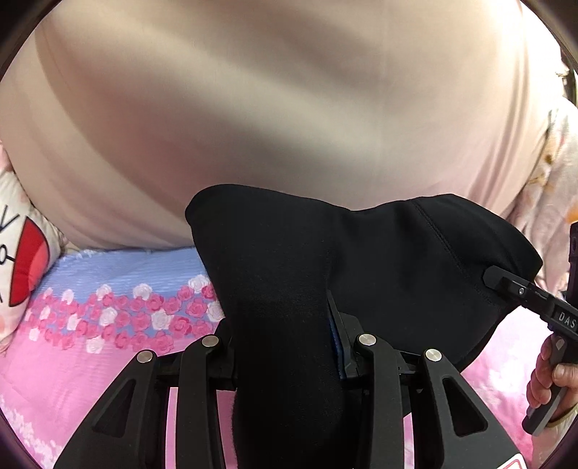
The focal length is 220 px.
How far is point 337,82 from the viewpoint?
0.629 ft

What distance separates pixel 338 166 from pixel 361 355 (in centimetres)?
24.3

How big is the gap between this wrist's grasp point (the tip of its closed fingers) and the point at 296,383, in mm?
69

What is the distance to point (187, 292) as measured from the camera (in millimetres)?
307

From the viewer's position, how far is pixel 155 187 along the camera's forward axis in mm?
265

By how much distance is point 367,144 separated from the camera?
0.25m

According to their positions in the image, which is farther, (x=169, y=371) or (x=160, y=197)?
(x=160, y=197)

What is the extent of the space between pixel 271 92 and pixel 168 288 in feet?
1.01

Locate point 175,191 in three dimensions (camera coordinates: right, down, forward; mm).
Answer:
(-160, -69, 277)

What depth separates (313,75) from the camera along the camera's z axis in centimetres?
18.4

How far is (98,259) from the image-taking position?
0.33 metres

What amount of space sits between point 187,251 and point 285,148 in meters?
0.26

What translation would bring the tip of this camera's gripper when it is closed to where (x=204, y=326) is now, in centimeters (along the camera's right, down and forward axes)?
(-11.4, 7.9, 13.5)

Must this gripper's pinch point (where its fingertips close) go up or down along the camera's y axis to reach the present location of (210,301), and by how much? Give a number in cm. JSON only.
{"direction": "down", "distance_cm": 5.2}

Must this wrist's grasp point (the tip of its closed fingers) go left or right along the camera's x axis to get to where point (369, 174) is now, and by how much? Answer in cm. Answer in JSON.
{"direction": "right", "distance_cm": 10.9}

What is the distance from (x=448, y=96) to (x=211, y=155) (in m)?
0.34

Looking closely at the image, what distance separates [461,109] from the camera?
229 millimetres

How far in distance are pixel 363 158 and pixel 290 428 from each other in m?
0.28

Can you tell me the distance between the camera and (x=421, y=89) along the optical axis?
0.20m

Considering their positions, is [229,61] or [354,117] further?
[354,117]

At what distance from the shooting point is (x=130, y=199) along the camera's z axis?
0.882ft

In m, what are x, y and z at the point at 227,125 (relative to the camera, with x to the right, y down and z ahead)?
(-0.067, -0.122, 0.209)

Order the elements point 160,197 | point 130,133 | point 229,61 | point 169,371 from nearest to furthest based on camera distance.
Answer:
point 169,371, point 229,61, point 130,133, point 160,197

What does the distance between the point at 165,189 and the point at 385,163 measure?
307 millimetres

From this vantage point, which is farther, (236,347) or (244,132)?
(244,132)

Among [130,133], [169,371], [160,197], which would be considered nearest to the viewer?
[169,371]

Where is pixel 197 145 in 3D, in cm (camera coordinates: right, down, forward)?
(-10.7, -10.9, 22.5)
